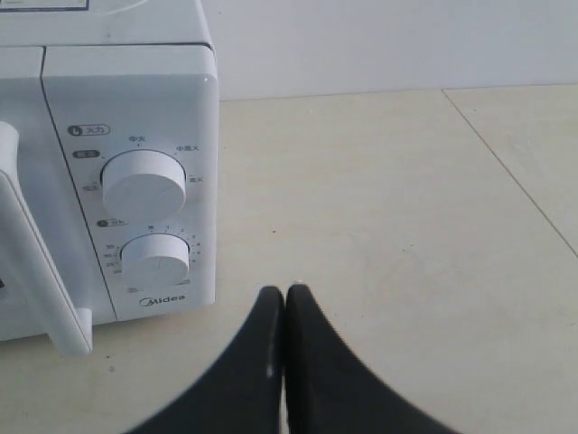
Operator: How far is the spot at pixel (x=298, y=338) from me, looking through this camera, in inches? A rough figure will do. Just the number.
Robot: 4
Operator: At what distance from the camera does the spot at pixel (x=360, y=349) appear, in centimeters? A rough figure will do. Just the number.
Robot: 41
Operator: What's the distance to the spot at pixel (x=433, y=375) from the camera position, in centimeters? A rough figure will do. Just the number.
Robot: 40
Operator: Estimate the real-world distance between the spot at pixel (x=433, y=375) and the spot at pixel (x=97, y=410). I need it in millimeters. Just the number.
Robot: 280
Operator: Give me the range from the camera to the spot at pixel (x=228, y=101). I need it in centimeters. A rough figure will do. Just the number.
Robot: 65
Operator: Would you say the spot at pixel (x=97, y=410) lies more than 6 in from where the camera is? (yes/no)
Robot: yes
